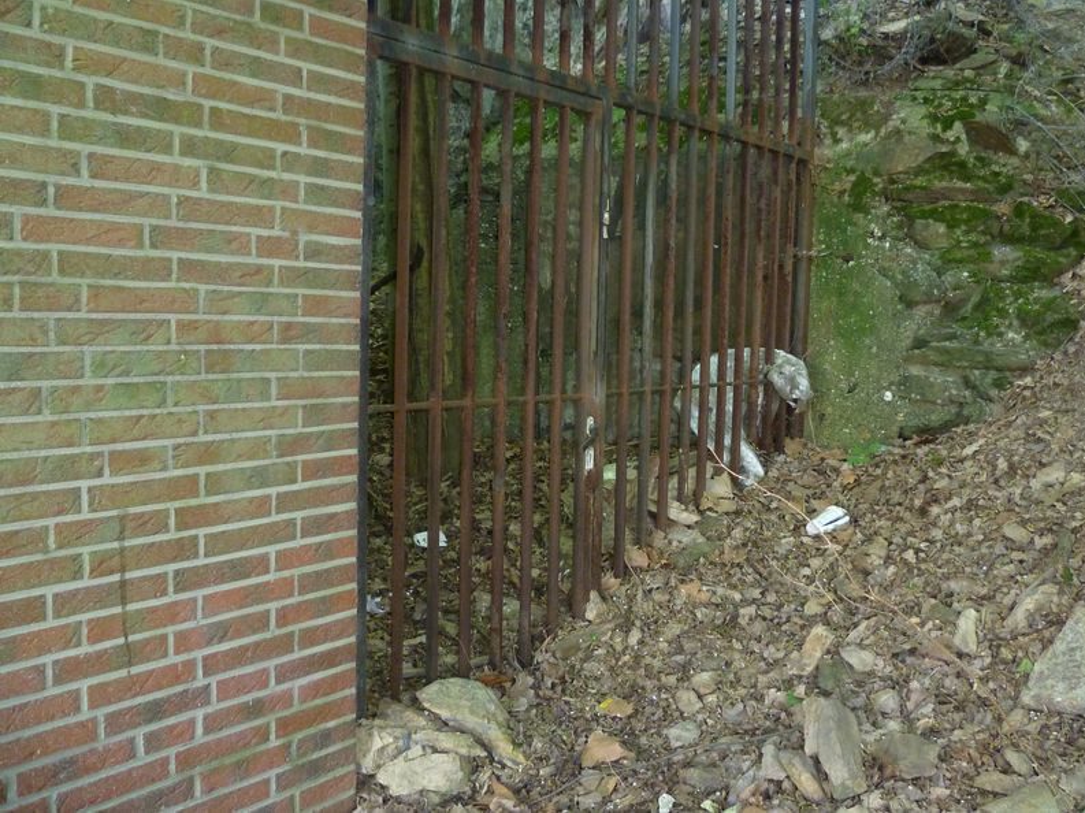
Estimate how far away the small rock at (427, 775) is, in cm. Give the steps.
Edge pixels: (374, 777), (470, 775)
True span ~ 23.0 cm
Span in the image = sqrt((470 - 374)**2 + (777 - 775)**2) = 96 px
Focal length ~ 990 px
Distance = focal length * true span / span in the image = 990 * 23.0 / 96 = 237.2 cm
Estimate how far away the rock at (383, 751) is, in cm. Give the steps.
Edge pixels: (372, 720), (372, 776)
True span ~ 13.7 cm
Span in the image = 776 - 720 = 56 px
Distance = focal length * true span / span in the image = 990 * 13.7 / 56 = 242.2 cm
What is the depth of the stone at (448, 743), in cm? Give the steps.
Edge pixels: (411, 737), (484, 750)
True span ~ 18.4 cm
Span in the image = sqrt((484 - 411)**2 + (750 - 737)**2) = 74 px
Distance = focal length * true span / span in the image = 990 * 18.4 / 74 = 246.2 cm
